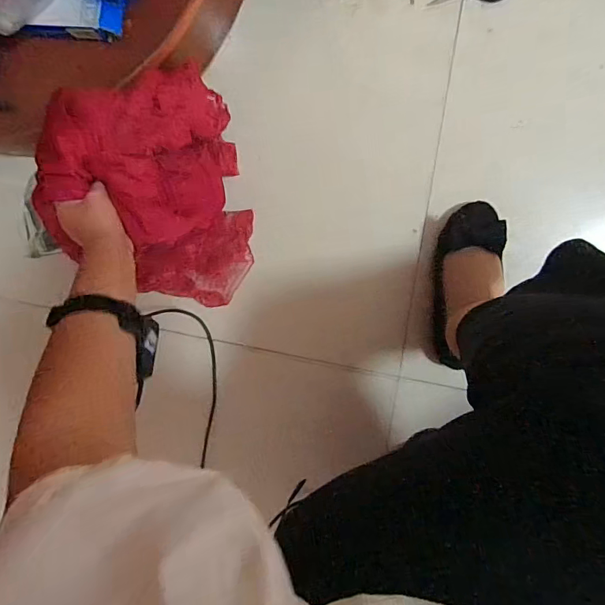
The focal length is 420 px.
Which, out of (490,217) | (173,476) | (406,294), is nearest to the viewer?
(173,476)

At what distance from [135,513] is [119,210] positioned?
14.78 inches

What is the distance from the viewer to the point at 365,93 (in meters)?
0.616

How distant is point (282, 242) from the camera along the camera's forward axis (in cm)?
66.2

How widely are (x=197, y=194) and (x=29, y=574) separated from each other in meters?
0.466

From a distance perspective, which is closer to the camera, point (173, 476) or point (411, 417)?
point (173, 476)

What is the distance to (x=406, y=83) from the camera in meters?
0.601

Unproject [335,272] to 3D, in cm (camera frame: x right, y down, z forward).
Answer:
(5.4, -5.1, 66.6)

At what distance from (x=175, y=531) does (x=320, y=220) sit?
516 millimetres

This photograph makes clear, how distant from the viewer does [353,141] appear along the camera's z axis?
62.8cm

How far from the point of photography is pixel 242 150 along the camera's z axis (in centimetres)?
64.4

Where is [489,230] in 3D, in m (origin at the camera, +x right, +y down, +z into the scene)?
(0.257, -0.101, 0.555)

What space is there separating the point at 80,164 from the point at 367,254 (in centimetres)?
40.3

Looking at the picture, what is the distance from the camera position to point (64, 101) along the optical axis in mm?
495

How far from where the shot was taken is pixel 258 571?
188 millimetres

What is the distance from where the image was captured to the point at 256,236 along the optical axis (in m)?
0.659

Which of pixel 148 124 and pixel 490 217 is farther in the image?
pixel 490 217

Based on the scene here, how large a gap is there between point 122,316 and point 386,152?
434mm

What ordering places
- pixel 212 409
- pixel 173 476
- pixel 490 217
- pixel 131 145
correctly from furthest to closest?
1. pixel 212 409
2. pixel 490 217
3. pixel 131 145
4. pixel 173 476

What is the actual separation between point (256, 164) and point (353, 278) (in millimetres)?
232

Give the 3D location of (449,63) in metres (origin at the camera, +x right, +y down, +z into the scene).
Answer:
(0.219, -0.356, 0.583)

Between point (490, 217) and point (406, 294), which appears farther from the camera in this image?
point (406, 294)

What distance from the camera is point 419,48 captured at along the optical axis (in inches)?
23.21
